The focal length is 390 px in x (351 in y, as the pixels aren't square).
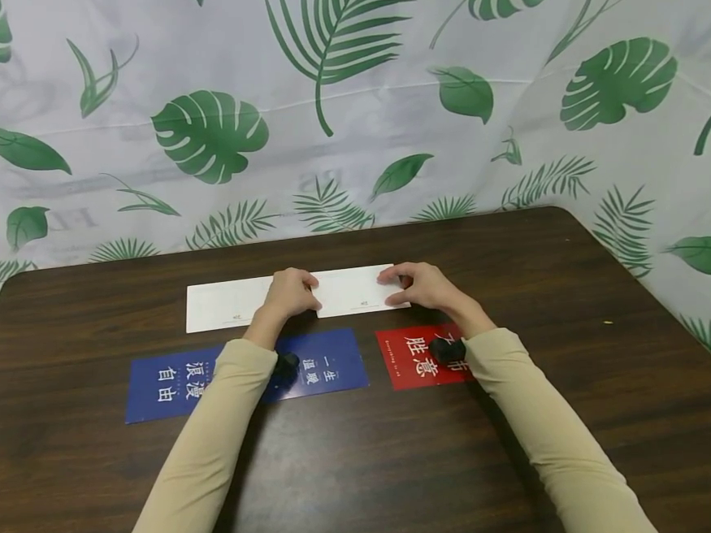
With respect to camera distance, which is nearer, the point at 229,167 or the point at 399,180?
the point at 229,167

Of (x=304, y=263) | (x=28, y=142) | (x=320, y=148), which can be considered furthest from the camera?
(x=304, y=263)

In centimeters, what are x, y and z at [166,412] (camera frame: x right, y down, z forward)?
(-23.7, 20.6, 46.3)

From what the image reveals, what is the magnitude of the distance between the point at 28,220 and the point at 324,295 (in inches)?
18.60

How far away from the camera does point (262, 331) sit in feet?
1.48

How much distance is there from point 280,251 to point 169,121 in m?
0.30

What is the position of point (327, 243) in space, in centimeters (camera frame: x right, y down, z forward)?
(-5.0, -4.7, 70.5)

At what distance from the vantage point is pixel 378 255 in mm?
691

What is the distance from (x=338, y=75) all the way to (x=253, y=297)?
36.3 cm

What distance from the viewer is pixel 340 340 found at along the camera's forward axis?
1.851 feet

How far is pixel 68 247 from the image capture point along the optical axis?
57.1 centimetres

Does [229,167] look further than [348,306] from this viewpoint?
No

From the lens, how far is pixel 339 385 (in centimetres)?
52.0

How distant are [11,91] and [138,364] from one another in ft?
1.32

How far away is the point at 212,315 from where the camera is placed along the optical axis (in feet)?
1.84

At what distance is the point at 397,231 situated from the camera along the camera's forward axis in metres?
0.75

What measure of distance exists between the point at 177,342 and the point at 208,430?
0.719ft

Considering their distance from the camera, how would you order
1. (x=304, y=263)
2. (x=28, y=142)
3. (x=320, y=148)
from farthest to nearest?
(x=304, y=263) → (x=320, y=148) → (x=28, y=142)

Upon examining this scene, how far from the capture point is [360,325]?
0.58m

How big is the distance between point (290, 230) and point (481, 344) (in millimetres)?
368

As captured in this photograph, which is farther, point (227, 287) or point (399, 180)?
point (399, 180)

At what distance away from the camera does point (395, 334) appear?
581 millimetres

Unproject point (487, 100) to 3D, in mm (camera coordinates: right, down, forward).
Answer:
(182, -258, 579)
